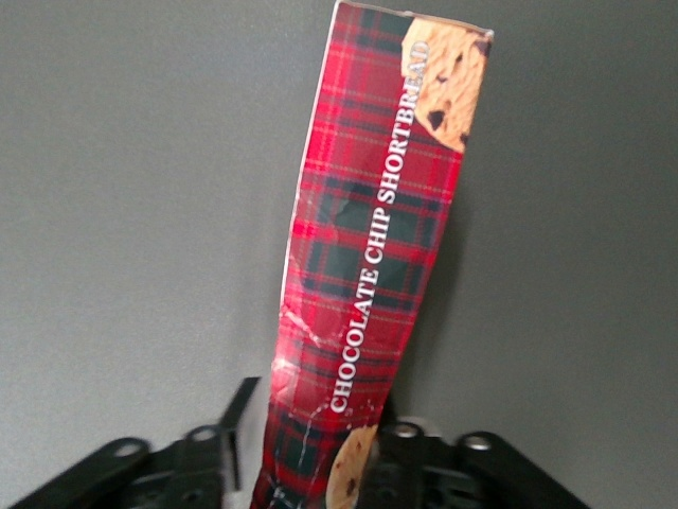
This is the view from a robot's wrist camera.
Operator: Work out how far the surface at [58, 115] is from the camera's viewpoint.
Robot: 18.2cm.
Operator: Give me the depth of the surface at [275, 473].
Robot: 11.0cm.
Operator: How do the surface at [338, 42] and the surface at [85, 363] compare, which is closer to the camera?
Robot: The surface at [338, 42].
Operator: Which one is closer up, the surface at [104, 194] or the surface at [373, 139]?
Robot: The surface at [373, 139].
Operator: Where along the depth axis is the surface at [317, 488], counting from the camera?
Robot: 10.8cm.
